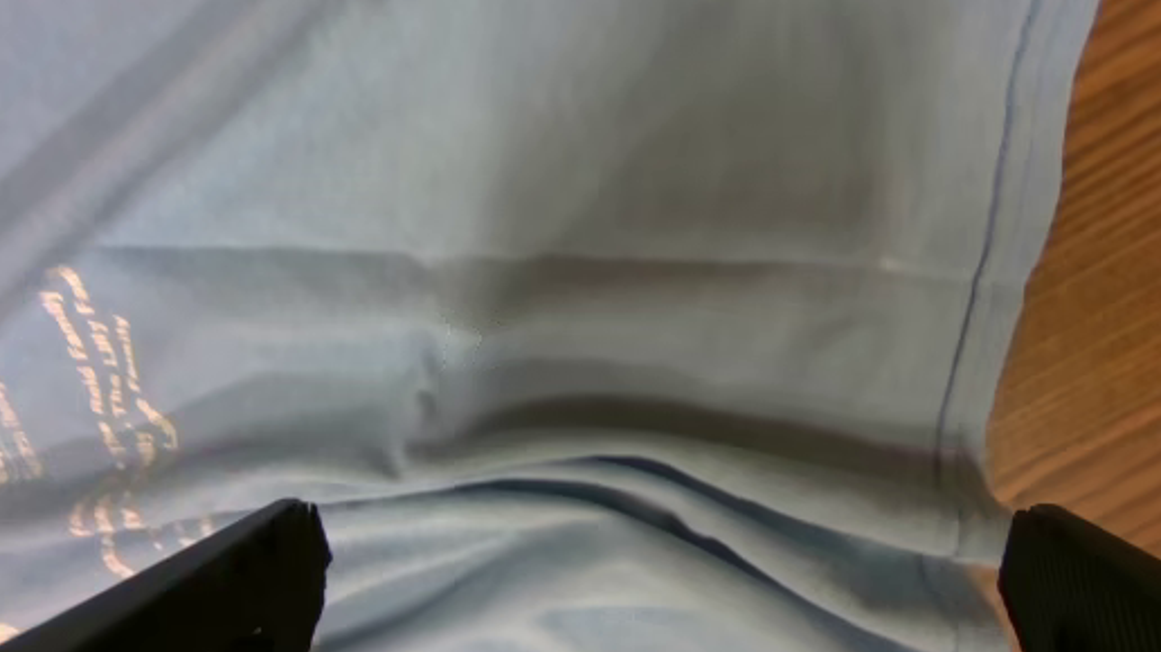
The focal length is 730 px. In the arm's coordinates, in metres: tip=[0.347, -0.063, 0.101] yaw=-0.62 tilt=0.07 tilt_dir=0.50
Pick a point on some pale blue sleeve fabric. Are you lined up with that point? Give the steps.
Pale blue sleeve fabric: pixel (502, 196)
Spot straight below the gripper: (654, 255)
Gap right in the image ≈ -0.040 m
Gap up in the image ≈ 0.016 m
Image right, in the arm's axes = (cos(yaw), sin(yaw)) = (cos(-0.62), sin(-0.62)) = (0.814, -0.581)
Image up, in the arm's axes = (-sin(yaw), cos(yaw)) = (0.581, 0.814)
Move = gap right * image right + gap up * image up = -0.040 * (0.814, -0.581) + 0.016 * (0.581, 0.814) = (-0.023, 0.036) m
Target = tip + move = (0.347, -0.063) + (-0.023, 0.036) = (0.324, -0.027) m
Distance to move = sqrt((-0.023)^2 + 0.036^2) = 0.043 m
Lined up (within 0.02 m)? 0.043 >= 0.02, so no
